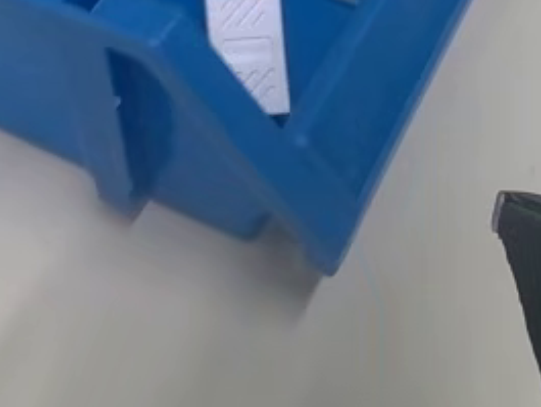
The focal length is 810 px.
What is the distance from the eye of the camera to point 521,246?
0.10 meters

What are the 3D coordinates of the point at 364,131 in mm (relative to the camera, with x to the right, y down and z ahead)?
(21, -16, 187)

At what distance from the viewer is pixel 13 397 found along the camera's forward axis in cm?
18.9

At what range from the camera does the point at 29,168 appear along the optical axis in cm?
22.3

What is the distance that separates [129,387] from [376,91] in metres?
0.09

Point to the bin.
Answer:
(17,41)

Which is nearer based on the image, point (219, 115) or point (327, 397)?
point (219, 115)

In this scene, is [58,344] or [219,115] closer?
[219,115]

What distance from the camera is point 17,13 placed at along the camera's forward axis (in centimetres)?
15.1

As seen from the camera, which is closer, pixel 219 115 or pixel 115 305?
pixel 219 115

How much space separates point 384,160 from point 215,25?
0.05m

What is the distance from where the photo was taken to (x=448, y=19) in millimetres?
212

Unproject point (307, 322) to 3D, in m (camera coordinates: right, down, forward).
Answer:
(0.008, 0.028, 0.200)

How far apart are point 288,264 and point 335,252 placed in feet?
0.09

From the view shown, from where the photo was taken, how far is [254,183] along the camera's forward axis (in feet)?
0.53

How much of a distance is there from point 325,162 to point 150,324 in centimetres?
6.1

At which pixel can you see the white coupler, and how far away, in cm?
(252,37), 20.1 cm

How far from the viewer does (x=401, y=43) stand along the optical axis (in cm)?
19.6

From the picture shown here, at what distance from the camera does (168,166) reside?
0.632 ft
